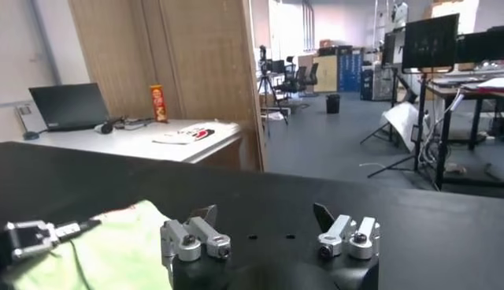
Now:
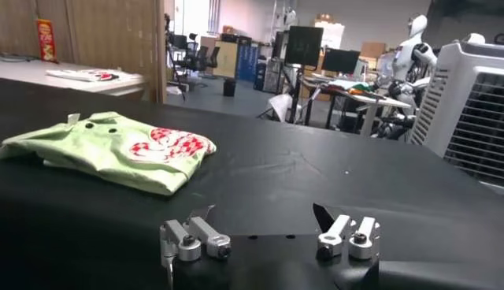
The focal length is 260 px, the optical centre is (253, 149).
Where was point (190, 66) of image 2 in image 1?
[290, 89]
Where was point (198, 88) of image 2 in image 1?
[299, 110]
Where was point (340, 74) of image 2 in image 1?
[486, 63]
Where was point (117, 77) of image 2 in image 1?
[213, 132]
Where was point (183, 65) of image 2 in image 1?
[283, 89]
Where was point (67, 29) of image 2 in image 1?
[174, 87]
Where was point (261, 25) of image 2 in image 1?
[361, 29]
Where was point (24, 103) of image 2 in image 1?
[115, 196]
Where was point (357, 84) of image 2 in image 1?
out of view
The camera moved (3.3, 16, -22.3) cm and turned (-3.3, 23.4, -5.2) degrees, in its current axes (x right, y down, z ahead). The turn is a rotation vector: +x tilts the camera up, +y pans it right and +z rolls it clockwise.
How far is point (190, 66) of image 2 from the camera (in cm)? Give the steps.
In image 1: (290, 89)
Lens distortion: small
With the camera's turn undone = (290, 89) rotated by (3.3, -23.4, 5.2) degrees = (188, 70)
Shift in y = 70 - 66 = 4 px, too small to triangulate
Estimated depth ≈ 629.5 cm
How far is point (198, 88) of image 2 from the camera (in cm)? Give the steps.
In image 1: (299, 110)
Lens distortion: small
With the camera's turn undone = (299, 110) rotated by (3.3, -23.4, 5.2) degrees = (195, 93)
Shift in y = 93 - 88 = 5 px, too small to triangulate
Estimated depth ≈ 586.4 cm
